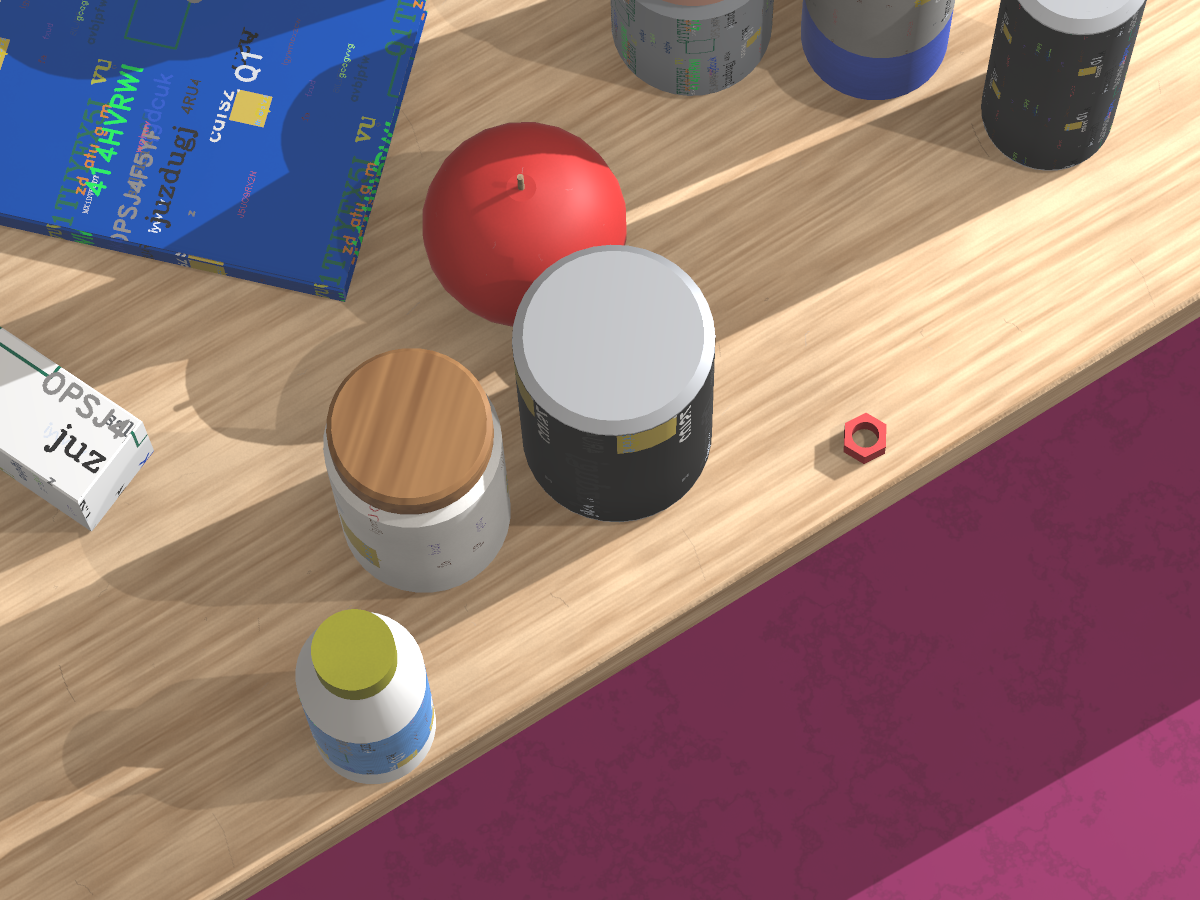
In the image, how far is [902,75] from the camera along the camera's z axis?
1.48m

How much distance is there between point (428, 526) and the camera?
4.436 feet

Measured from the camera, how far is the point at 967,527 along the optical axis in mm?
2408

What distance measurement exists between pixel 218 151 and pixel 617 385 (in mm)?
232

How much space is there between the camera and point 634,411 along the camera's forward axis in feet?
4.40

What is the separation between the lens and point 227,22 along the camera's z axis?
4.928ft

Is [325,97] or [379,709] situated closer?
[379,709]

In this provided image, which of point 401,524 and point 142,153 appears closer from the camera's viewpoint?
point 401,524

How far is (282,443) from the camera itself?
145.5 cm

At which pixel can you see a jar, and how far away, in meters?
[417,470], 1.337 meters

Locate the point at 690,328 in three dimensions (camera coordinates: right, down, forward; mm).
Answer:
(33, -44, 1350)

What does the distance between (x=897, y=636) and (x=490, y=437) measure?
42.31 inches

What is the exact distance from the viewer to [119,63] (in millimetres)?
1497

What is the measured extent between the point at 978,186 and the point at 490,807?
954 millimetres

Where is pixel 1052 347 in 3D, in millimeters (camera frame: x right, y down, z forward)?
(178, -40, 1463)

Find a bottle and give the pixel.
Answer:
[366, 696]

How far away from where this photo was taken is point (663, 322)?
4.433ft

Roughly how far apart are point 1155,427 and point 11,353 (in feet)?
3.80
